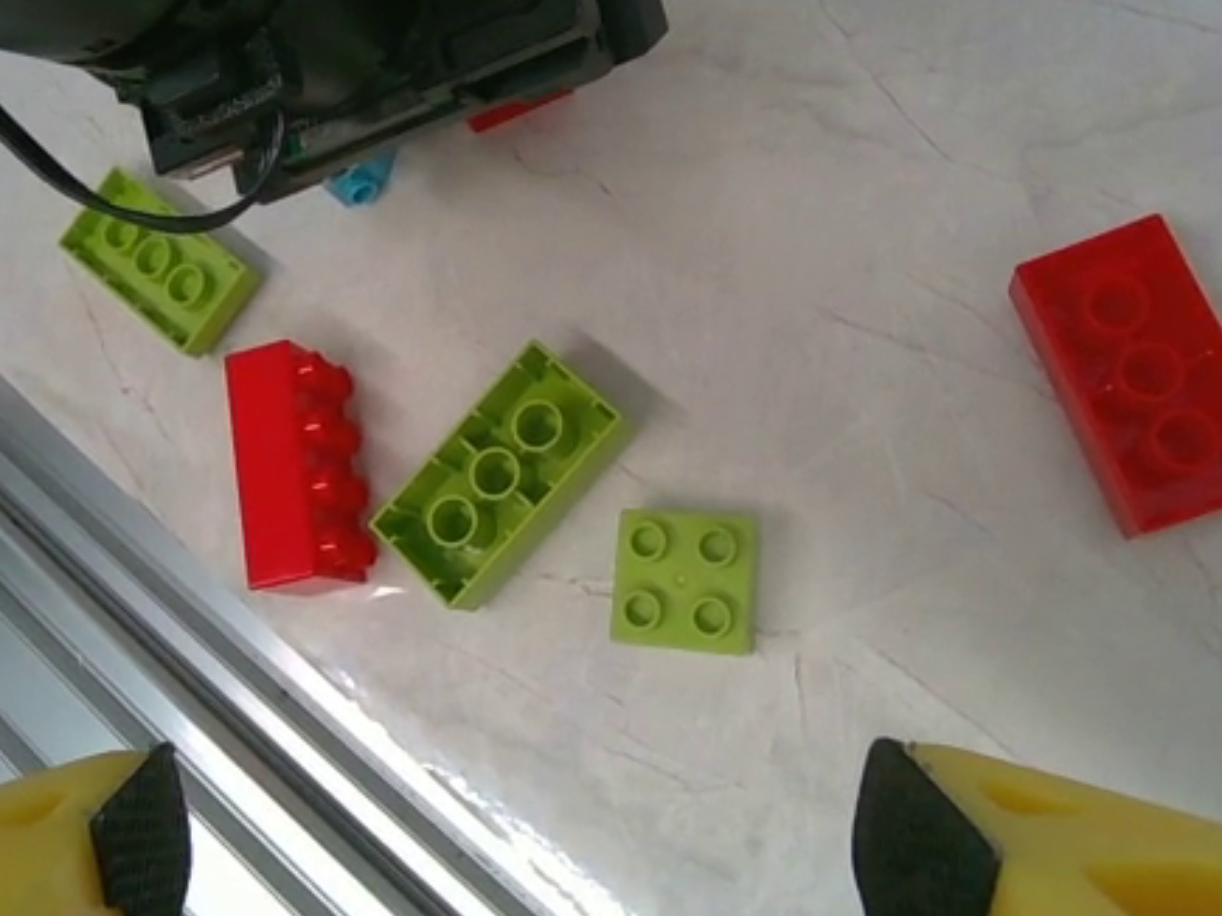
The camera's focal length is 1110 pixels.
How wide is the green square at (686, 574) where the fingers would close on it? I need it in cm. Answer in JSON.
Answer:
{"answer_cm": 3.2}
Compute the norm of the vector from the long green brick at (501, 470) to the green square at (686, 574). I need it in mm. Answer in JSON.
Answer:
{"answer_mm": 55}
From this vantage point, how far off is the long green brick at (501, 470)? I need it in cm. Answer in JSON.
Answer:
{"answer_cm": 28.3}
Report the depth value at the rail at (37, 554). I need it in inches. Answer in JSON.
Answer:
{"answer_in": 13.4}
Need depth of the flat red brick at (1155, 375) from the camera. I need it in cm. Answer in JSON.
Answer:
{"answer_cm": 23.4}
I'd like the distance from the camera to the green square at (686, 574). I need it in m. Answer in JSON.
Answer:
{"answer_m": 0.256}
